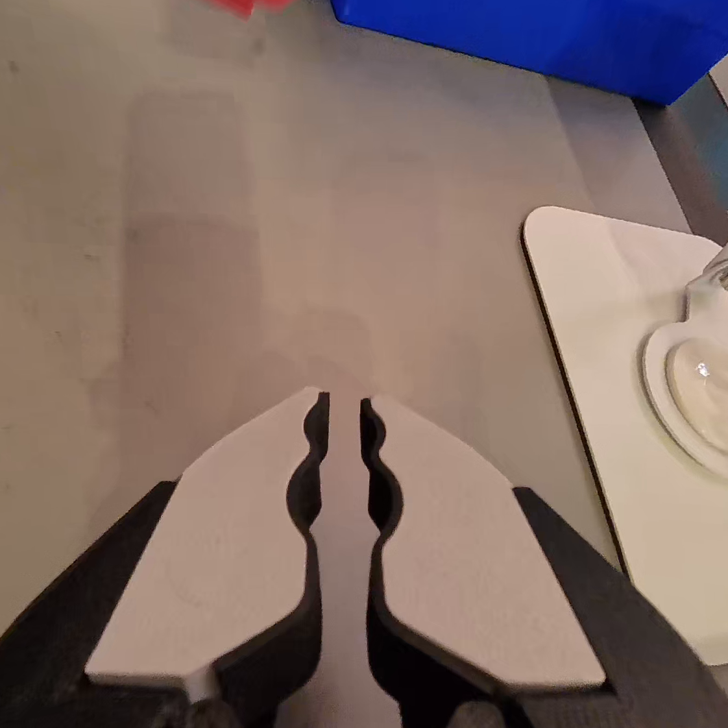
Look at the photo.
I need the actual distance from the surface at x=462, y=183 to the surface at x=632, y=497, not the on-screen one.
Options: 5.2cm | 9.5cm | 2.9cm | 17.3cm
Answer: 17.3cm
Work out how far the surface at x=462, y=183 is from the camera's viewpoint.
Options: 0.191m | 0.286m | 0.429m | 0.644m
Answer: 0.286m
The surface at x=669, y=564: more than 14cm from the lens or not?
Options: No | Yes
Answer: Yes
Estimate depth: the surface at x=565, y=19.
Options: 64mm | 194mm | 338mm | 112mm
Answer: 338mm
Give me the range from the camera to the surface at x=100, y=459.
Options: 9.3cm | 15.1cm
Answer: 15.1cm
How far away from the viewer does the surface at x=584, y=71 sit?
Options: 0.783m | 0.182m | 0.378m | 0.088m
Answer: 0.378m
